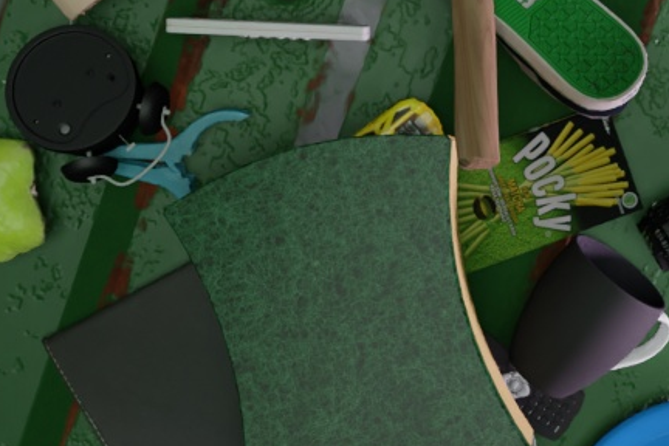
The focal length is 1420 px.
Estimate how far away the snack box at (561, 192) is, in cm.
103.0
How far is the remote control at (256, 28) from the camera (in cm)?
99.0
